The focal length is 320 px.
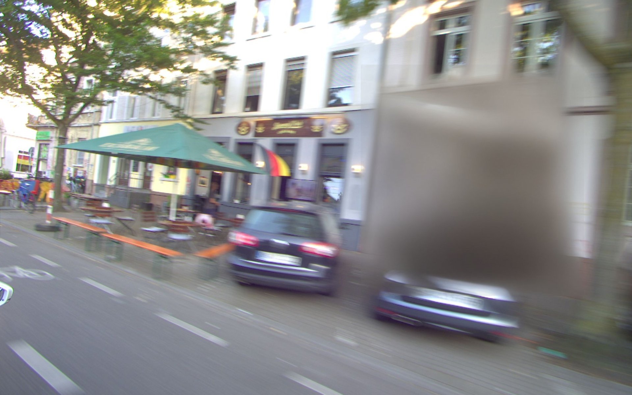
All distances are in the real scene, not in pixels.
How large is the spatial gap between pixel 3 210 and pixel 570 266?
16.6 m

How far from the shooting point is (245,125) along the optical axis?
1378 centimetres

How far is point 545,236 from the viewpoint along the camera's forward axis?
8246mm

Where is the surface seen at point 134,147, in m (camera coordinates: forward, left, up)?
(7.57, 4.26, 1.33)

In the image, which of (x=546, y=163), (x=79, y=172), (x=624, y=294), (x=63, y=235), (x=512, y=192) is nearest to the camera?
(x=624, y=294)

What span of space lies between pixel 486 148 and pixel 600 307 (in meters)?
5.79

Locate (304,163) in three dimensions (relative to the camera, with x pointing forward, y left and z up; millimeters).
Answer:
(11886, 473, 1520)

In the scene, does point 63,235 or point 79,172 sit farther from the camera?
point 79,172

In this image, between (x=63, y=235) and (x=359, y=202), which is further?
(x=359, y=202)

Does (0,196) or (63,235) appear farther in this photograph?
(0,196)

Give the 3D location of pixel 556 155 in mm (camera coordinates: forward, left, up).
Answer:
(8209, -6032, 1233)

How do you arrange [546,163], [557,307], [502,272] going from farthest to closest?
[546,163] > [557,307] > [502,272]

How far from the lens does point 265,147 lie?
11007mm

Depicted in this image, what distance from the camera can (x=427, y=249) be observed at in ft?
13.1

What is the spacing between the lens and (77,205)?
42.7ft

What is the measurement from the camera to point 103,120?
65.4 feet

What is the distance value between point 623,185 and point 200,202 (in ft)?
47.5

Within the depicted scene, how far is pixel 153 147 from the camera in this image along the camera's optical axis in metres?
7.50

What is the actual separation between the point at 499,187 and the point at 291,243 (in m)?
6.96

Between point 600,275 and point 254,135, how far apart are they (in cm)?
1185

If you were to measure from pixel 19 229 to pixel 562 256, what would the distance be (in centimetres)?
1333

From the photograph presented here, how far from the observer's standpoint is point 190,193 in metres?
15.5

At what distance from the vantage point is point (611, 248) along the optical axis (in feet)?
13.5
